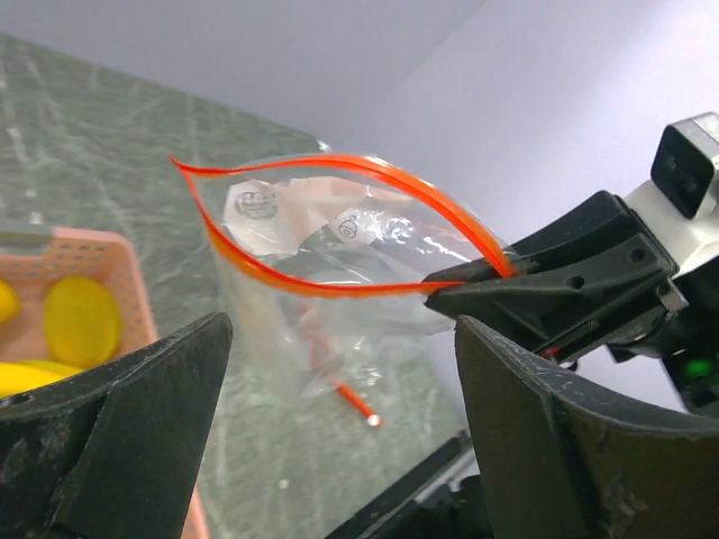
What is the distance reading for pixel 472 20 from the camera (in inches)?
33.06

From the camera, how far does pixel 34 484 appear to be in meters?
0.06

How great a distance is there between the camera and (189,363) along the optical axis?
11.3 centimetres

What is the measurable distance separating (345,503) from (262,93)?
2.316 ft

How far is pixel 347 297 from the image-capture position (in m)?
0.25

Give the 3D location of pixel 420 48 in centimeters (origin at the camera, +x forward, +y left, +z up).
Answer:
(87.8, -12.5, 44.9)

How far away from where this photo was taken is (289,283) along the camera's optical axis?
0.24m

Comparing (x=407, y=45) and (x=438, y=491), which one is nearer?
(x=438, y=491)

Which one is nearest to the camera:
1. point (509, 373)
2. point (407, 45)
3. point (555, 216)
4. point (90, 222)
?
point (509, 373)

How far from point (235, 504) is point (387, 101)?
0.82 meters

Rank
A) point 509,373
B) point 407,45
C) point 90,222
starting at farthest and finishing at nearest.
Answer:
point 407,45 → point 90,222 → point 509,373

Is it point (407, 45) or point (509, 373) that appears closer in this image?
point (509, 373)

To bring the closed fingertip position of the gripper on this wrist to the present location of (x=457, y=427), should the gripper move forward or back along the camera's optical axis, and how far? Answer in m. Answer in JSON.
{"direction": "back", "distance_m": 0.028}

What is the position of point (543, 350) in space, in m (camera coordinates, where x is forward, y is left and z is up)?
(0.263, -0.111, -0.047)

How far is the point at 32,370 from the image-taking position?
0.32 m

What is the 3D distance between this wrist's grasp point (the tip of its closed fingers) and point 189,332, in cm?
5.5

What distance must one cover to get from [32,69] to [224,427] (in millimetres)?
502

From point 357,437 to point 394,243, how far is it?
17.28 inches

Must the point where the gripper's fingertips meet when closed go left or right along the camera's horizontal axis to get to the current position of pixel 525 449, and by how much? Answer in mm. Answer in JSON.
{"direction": "right", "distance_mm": 27}

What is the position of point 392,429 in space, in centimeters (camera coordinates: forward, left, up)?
(67.6, -5.3, -24.2)

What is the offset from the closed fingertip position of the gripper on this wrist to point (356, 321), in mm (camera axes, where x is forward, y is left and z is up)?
(125, 2, -12)

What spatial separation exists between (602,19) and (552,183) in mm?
268

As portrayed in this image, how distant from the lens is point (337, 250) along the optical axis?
0.25 metres

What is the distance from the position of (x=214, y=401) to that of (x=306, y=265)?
0.13 meters

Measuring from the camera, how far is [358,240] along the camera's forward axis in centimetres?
25.1

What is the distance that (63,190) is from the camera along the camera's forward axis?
490mm

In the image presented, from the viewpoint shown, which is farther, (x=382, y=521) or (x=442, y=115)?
(x=442, y=115)
